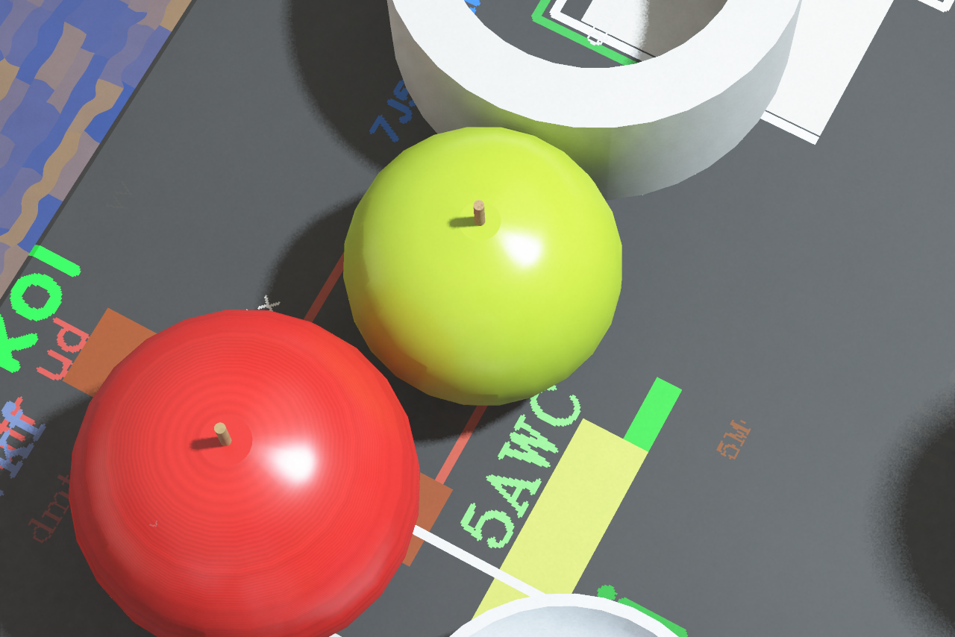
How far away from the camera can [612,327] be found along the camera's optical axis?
61.0 cm

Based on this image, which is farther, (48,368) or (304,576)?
(48,368)

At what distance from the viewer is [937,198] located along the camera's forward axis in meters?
0.62

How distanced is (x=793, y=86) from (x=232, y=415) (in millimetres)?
191

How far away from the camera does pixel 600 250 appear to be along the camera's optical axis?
22.22 inches

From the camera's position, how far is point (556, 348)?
562mm

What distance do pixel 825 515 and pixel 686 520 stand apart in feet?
0.11

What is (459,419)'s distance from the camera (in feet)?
1.98

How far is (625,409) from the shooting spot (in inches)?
23.76

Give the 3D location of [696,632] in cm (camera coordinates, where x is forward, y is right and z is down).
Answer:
(58.5, 5.4, 7.7)

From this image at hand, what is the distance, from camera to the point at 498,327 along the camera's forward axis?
0.55 metres

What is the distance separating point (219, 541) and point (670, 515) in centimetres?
12.7

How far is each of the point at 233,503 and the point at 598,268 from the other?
0.10 m

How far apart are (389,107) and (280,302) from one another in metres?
0.06

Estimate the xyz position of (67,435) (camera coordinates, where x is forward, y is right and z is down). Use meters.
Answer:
(0.605, -0.104, 0.030)

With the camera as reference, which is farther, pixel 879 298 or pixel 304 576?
pixel 879 298

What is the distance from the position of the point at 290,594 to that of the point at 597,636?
0.08 m

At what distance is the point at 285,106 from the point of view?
0.63 meters

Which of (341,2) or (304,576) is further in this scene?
(341,2)

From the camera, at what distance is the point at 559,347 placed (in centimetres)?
56.2

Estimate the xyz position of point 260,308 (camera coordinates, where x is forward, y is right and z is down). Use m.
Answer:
(0.615, -0.056, -0.003)
